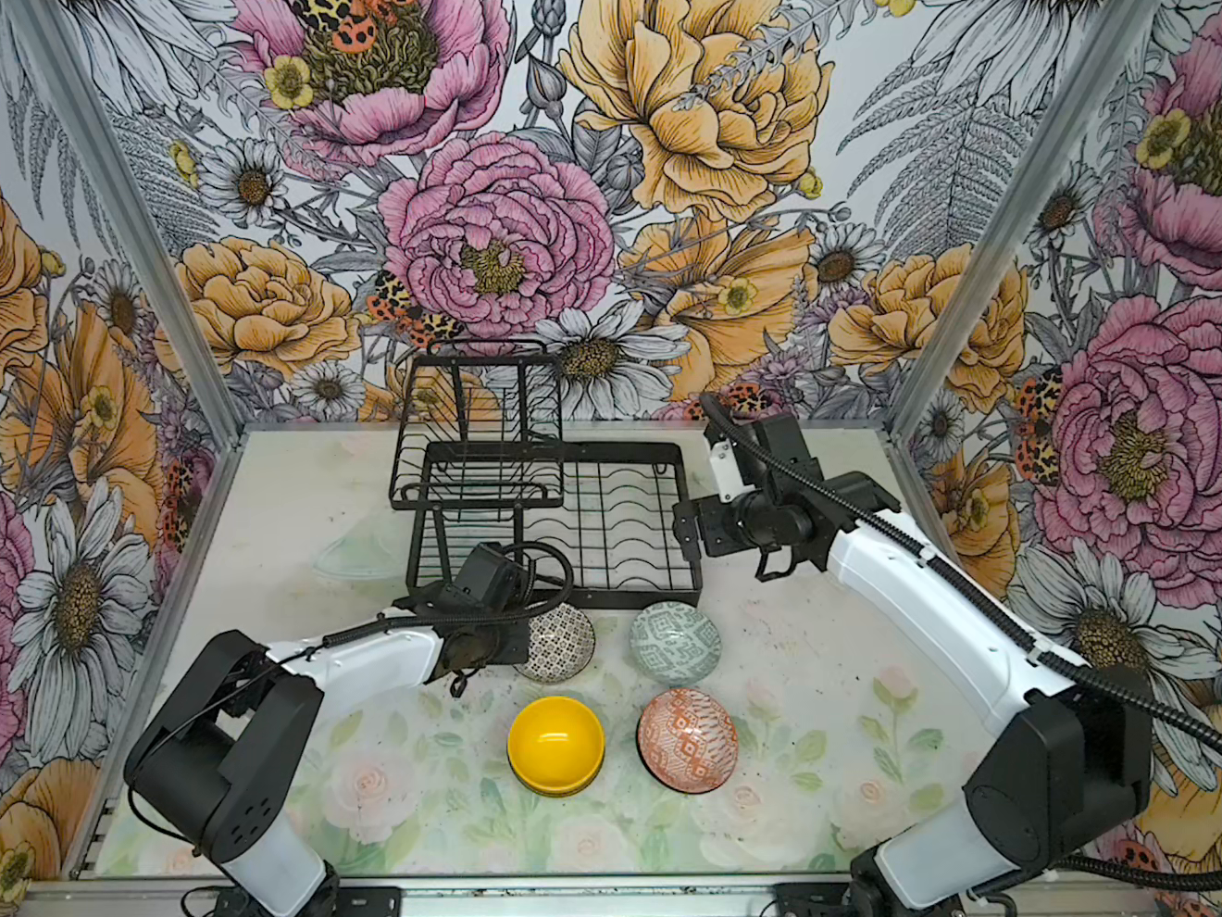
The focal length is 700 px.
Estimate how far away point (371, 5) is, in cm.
79.4
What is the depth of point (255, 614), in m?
1.017
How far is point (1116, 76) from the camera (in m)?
0.812
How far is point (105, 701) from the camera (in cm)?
91.9
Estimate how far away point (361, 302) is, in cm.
108.7
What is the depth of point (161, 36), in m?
0.813
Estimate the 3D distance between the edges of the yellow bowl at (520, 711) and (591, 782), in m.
0.115
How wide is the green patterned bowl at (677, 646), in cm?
11.7
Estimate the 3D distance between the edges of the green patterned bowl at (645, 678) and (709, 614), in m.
0.122
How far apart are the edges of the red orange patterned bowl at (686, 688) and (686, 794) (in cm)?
11.9
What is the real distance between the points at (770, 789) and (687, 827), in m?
0.115
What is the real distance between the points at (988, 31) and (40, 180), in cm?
110.3
